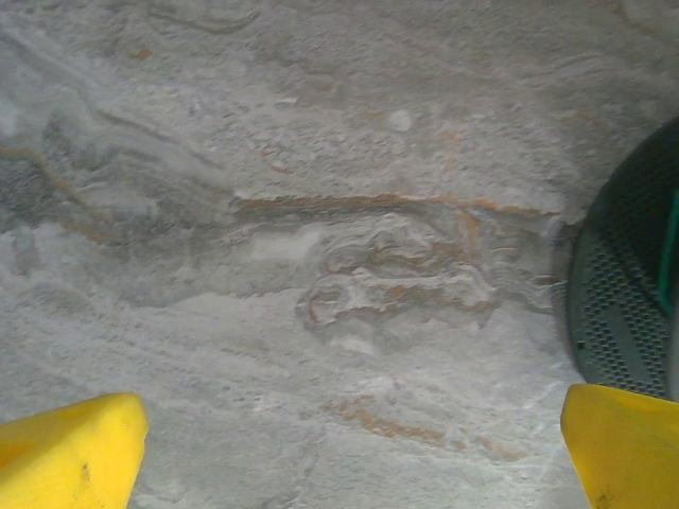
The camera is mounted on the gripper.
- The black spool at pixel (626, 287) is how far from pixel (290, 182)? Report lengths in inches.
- Around 7.4 inches.
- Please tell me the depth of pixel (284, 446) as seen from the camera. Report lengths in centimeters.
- Around 23.0 centimeters.
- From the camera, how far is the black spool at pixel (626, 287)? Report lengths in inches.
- Around 8.8 inches.
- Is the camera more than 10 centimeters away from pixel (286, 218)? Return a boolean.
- True
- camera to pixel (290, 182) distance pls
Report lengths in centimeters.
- Around 20.0 centimeters.
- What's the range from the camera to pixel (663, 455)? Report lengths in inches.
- Around 2.6 inches.
